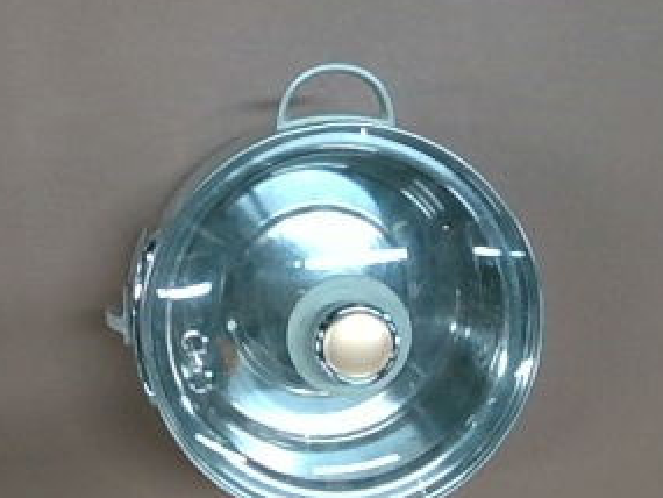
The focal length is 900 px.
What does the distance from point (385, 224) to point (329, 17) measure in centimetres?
15.7

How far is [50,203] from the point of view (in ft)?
2.079

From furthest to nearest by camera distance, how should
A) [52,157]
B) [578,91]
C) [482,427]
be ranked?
[578,91] → [52,157] → [482,427]

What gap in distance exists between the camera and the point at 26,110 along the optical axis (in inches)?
24.62

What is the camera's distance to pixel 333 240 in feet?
2.067

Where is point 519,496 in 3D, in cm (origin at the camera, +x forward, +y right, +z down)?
(70.2, 14.1, 18.7)

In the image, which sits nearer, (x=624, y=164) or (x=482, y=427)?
(x=482, y=427)

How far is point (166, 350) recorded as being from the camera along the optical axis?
0.548 m

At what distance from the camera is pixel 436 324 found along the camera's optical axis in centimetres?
61.9

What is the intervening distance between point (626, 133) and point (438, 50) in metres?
0.156

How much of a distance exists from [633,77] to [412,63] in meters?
0.167

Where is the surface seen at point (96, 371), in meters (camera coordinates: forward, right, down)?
(0.649, -0.172, 0.089)

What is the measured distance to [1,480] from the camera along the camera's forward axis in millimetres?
646

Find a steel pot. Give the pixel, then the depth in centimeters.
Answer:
(340, 333), 49.0 centimeters

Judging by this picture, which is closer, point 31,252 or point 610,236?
point 31,252

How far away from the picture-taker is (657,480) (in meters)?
0.716

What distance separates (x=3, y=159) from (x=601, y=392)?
1.563 ft

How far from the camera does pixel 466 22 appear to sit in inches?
26.15
